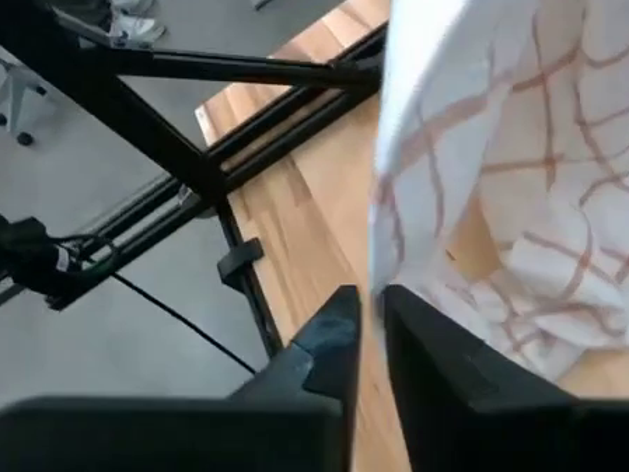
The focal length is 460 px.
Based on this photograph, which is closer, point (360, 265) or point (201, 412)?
point (201, 412)

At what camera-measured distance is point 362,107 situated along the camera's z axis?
1.778 ft

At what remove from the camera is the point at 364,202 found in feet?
1.583

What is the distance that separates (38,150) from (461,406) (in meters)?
2.504

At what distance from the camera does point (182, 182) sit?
53.7 centimetres

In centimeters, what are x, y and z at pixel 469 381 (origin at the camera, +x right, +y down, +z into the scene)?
(2.2, 2.0, 6.2)

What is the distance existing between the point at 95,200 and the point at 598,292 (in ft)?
5.997

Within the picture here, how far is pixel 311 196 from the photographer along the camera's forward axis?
516 millimetres

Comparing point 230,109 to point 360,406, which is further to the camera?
point 230,109

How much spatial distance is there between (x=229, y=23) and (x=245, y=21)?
9.1cm

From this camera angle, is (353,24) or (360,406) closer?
(360,406)

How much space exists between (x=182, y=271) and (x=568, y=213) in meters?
1.347

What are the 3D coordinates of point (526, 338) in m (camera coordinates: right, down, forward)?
(0.160, 0.077, 0.338)

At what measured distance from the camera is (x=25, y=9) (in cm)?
34.8

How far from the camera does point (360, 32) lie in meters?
0.588

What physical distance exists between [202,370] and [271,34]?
50.39 inches

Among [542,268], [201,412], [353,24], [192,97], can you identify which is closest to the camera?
[201,412]

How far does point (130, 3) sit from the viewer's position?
7.143ft

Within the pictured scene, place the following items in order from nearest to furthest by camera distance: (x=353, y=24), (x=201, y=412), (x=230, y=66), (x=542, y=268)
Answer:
1. (x=201, y=412)
2. (x=542, y=268)
3. (x=230, y=66)
4. (x=353, y=24)

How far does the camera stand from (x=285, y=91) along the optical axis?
563 mm

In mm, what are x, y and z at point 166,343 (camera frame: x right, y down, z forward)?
(-461, 335, 1430)

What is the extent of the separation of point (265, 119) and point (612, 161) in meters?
0.378

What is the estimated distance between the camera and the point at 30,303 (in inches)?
70.76
